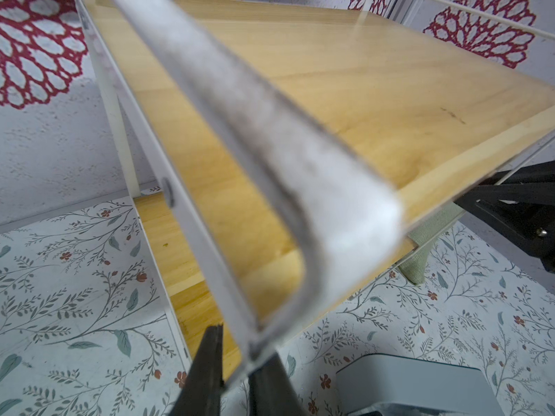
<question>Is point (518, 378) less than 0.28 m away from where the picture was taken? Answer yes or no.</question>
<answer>No</answer>
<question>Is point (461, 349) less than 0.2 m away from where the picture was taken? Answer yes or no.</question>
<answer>No</answer>
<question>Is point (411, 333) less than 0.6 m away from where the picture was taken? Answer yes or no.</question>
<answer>Yes</answer>
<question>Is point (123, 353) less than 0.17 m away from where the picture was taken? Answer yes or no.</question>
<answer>No</answer>
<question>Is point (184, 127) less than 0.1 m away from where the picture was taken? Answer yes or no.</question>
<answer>Yes</answer>
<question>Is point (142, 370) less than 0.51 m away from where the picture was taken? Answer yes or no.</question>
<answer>Yes</answer>
